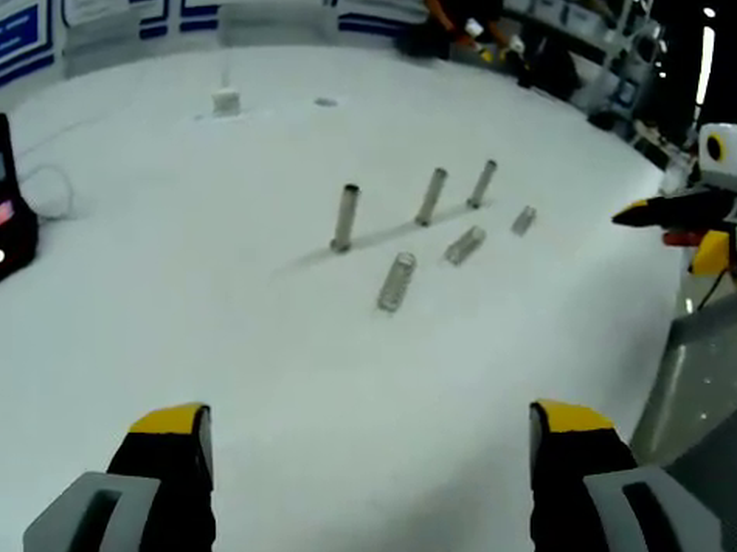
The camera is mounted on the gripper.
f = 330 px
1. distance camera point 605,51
137cm from the camera.
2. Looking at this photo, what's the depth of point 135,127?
I'd say 34cm.
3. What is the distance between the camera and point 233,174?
30cm, roughly.
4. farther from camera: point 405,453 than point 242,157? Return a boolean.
False
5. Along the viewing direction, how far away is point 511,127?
About 63cm from the camera.
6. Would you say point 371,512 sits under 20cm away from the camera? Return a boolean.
True
